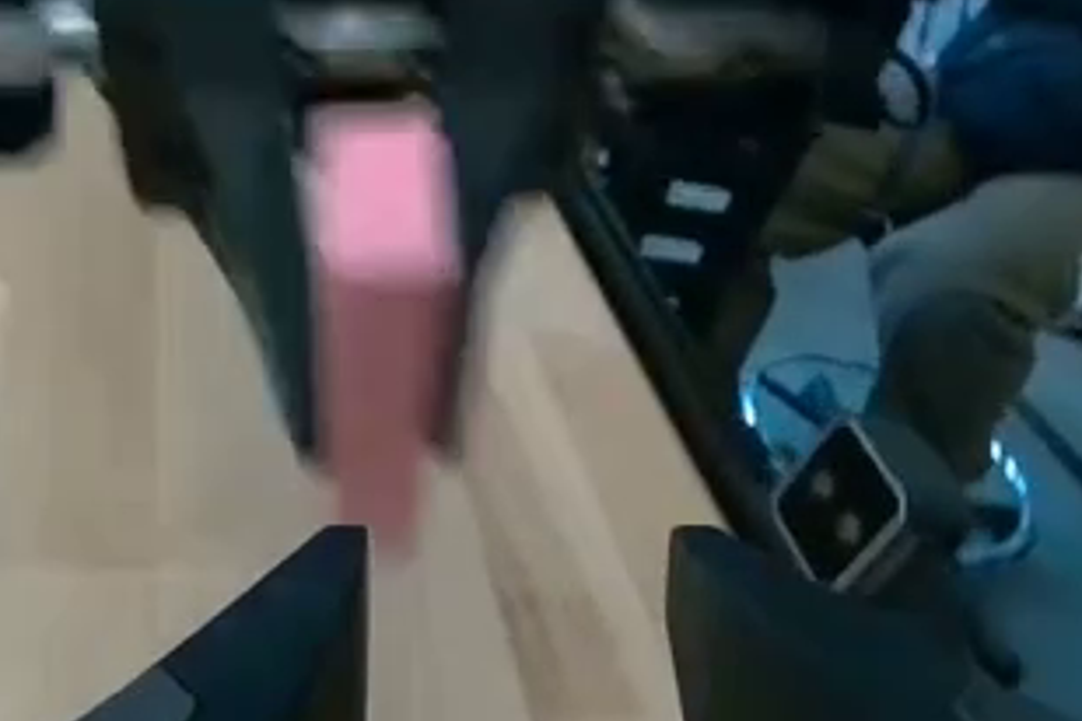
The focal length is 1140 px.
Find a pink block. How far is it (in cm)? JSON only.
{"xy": [386, 243], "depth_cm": 14.3}
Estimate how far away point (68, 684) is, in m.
0.255
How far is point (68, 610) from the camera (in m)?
0.271
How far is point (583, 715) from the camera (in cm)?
28.8
